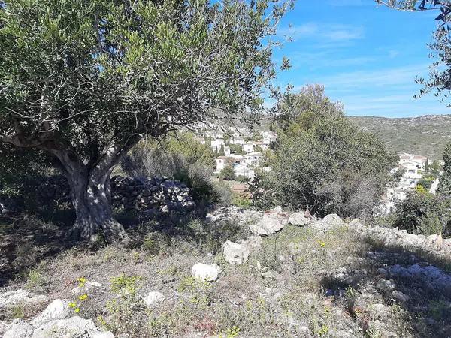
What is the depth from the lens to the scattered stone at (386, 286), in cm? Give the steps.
Opposite edges: (376, 284), (395, 287)
Actual size across the view ≈ 30.7 cm
Size in the image = √((395 − 376)² + (287 − 284)²) = 19 px
Focal length ≈ 330 px
Depth = focal length × actual size / size in the image = 330 × 30.7 / 19 = 533.2 cm
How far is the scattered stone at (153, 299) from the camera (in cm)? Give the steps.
Opposite edges: (143, 301), (163, 294)
Actual size across the view ≈ 30.8 cm
Size in the image = √((163 − 143)² + (301 − 294)²) = 21 px
Depth = focal length × actual size / size in the image = 330 × 30.8 / 21 = 484.0 cm
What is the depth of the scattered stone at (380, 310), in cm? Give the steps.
Opposite edges: (369, 310), (390, 310)
Actual size across the view ≈ 29.0 cm
Size in the image = 390 − 369 = 21 px
Depth = focal length × actual size / size in the image = 330 × 29.0 / 21 = 455.7 cm
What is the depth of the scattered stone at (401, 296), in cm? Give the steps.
Opposite edges: (391, 292), (408, 300)
Actual size across the view ≈ 27.6 cm
Size in the image = √((408 − 391)² + (300 − 292)²) = 19 px
Depth = focal length × actual size / size in the image = 330 × 27.6 / 19 = 479.4 cm
